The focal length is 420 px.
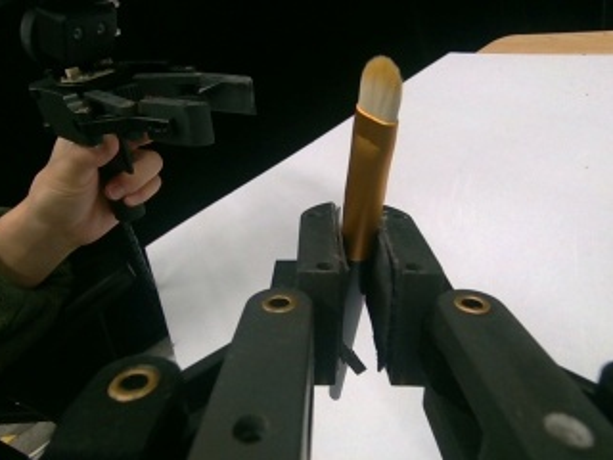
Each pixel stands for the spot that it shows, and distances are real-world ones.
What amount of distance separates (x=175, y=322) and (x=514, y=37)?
0.587m

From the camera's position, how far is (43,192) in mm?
293

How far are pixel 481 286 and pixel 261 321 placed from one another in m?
0.219

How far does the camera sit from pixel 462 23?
1.335m

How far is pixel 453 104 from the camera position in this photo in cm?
45.8

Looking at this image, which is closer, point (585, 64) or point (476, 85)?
point (585, 64)

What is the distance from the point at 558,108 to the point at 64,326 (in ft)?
1.559

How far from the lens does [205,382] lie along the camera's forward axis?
6.7 cm

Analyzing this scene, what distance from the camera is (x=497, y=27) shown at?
1322 millimetres

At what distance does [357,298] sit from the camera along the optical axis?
0.338 ft

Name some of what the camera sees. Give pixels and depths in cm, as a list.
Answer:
- brush (372, 152): 8.4 cm

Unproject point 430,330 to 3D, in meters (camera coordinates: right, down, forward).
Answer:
(0.023, 0.018, 0.075)

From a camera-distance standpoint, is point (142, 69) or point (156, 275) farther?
point (156, 275)

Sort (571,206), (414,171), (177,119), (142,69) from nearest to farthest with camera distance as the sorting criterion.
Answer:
(177,119)
(571,206)
(142,69)
(414,171)

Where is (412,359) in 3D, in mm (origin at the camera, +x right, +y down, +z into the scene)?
(21, 26, 82)

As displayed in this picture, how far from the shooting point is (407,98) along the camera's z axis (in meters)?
0.521

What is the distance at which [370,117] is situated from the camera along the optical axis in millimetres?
80

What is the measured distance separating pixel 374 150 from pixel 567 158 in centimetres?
29.5
